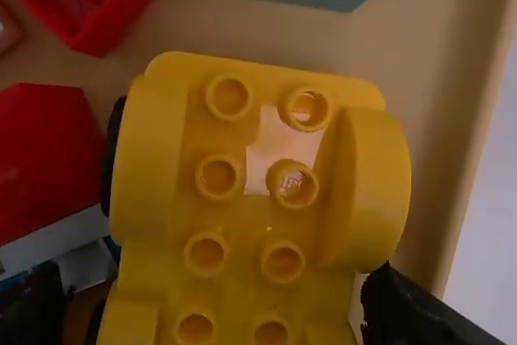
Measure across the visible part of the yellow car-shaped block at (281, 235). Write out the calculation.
Actual size ≈ 4.9 cm
Edge pixels: (110, 216), (393, 248)
Size in the image = √((393 − 110)² + (248 − 216)²) = 285 px
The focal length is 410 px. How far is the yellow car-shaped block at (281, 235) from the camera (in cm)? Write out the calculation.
Distance = focal length × actual size / size in the image = 410 × 4.9 / 285 = 7.0 cm
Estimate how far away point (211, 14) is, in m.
0.106
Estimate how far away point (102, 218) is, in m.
0.095
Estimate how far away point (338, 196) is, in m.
0.072
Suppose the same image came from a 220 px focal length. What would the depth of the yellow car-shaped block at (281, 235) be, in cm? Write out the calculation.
Distance = focal length × actual size / size in the image = 220 × 4.9 / 285 = 3.8 cm
